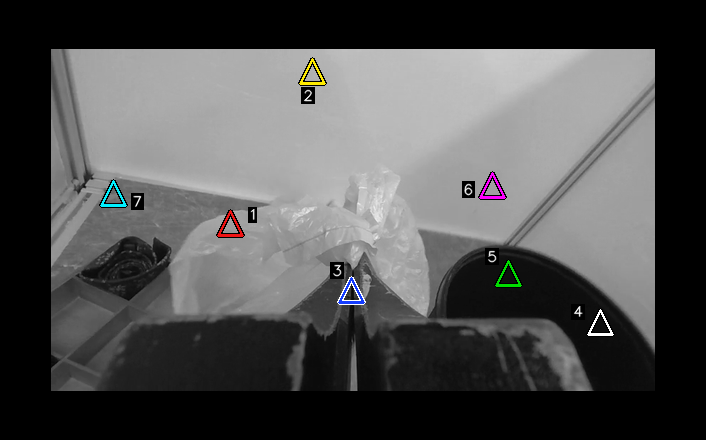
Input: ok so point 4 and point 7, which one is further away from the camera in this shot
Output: Point 7
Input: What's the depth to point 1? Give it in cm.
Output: Approx. 18.0 centimetres
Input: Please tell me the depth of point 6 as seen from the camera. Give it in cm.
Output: Approx. 87.3 centimetres
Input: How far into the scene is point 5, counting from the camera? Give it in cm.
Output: Approx. 42.0 centimetres
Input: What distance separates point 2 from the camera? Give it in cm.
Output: Approx. 59.7 centimetres
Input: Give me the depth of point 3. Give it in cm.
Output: Approx. 10.0 centimetres
